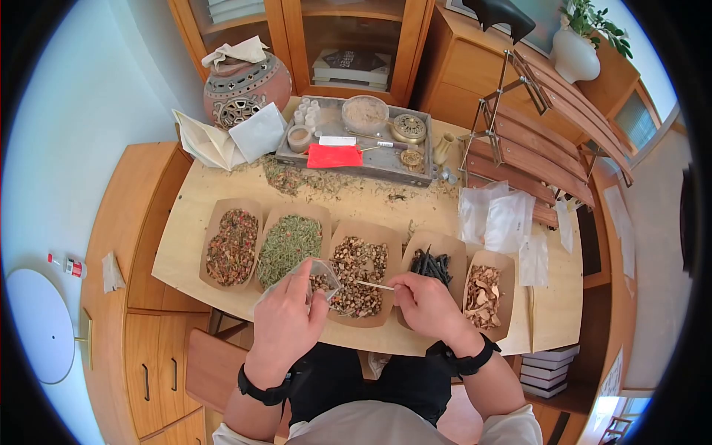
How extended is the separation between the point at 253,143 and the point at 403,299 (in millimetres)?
403

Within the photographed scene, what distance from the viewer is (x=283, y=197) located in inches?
17.01

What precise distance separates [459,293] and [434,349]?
111mm

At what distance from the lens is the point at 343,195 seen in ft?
1.43

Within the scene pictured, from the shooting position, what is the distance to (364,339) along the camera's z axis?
35.1 cm

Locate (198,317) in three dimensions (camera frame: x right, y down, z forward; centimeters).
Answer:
(-70.8, 45.6, 83.0)

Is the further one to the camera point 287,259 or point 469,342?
point 287,259

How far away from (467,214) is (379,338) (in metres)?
0.28

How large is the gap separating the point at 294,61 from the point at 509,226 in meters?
0.74

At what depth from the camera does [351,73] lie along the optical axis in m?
0.66

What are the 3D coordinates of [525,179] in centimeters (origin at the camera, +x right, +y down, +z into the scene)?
(42.5, -10.0, 42.6)

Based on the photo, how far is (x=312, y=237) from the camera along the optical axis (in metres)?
0.40

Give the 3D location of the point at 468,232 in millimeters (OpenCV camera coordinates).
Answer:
(229, 22, 399)

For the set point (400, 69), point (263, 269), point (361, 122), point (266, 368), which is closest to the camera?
point (266, 368)

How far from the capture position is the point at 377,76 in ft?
2.15

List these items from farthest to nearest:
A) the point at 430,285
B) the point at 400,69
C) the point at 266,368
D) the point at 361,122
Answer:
the point at 400,69 → the point at 361,122 → the point at 430,285 → the point at 266,368

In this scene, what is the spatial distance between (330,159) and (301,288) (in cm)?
23.5

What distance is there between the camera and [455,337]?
0.24 m

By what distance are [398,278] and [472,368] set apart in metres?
0.18

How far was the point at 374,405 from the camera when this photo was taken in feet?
1.16

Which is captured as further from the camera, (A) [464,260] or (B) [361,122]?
(B) [361,122]

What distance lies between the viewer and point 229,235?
39.2 centimetres
